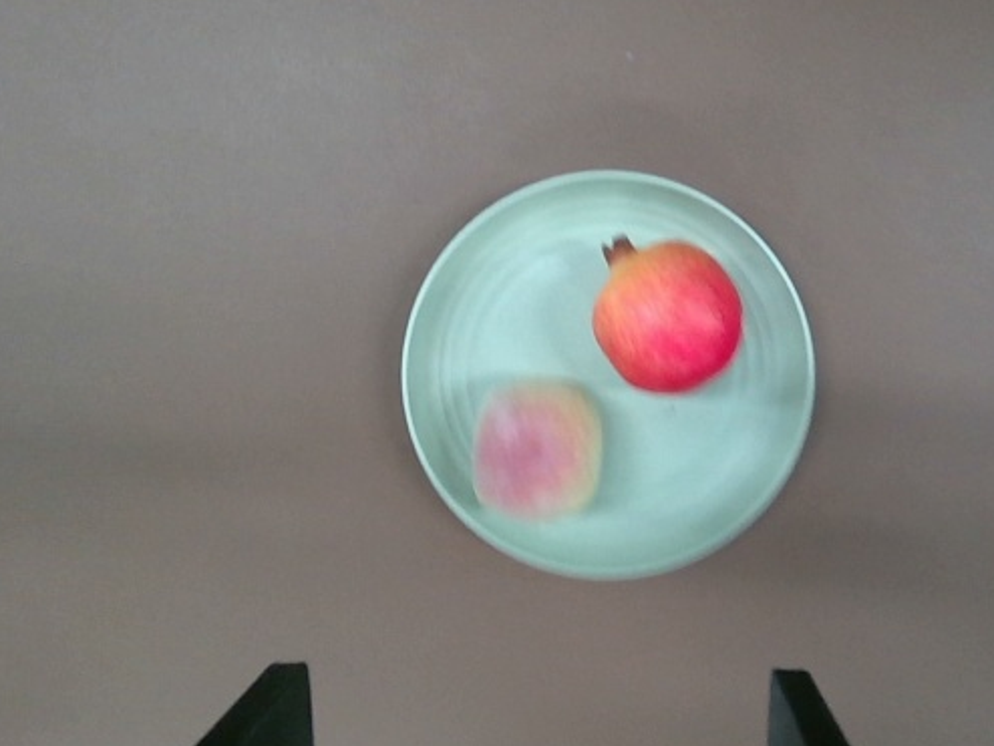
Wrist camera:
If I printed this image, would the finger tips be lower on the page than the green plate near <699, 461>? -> Yes.
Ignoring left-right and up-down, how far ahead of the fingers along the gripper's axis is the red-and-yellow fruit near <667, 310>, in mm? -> About 218 millimetres.
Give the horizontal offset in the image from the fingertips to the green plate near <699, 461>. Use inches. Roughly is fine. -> I'd say 3 inches right.
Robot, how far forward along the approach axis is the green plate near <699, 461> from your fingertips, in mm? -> 292 millimetres more.
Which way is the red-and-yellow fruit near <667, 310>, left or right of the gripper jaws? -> The answer is right.
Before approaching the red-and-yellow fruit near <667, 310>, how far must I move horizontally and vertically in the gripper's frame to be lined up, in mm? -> Move 45 millimetres right and 79 millimetres up.
